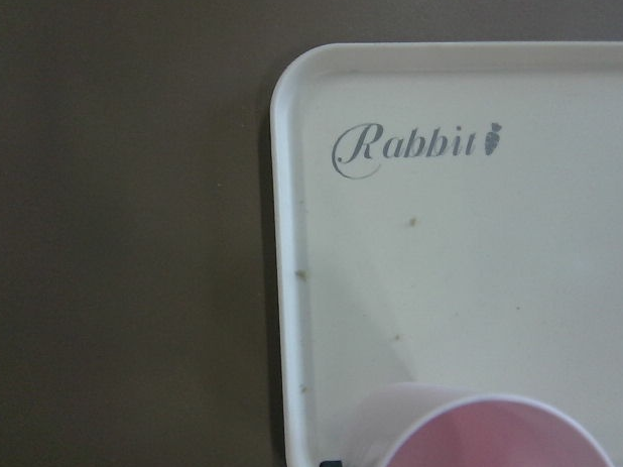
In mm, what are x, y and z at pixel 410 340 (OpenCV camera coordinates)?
(48, 52, 227)

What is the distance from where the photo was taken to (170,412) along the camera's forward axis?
21.4cm

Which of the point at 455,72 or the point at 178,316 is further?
the point at 455,72

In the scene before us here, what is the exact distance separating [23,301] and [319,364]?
0.454 feet

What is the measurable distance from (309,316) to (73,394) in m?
0.113

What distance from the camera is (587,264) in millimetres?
239

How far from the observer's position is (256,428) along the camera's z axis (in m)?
0.217

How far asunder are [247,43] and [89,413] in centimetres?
19.0

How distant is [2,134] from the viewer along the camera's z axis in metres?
0.219

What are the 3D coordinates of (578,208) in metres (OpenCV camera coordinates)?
(0.138, -0.013, 0.241)

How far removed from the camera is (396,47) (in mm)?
229

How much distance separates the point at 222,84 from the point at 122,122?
5.1cm

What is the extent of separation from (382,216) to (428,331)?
0.199 feet

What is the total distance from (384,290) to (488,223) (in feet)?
0.208

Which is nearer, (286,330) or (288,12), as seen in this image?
(286,330)

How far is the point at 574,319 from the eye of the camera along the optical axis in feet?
0.772

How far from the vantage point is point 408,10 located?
24.4 centimetres

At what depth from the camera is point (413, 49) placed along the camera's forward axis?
0.232 metres

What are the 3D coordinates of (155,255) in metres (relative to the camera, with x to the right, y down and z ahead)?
(-0.073, 0.010, 0.221)

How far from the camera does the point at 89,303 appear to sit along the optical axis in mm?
216

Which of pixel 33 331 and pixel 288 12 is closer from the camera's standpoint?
pixel 33 331
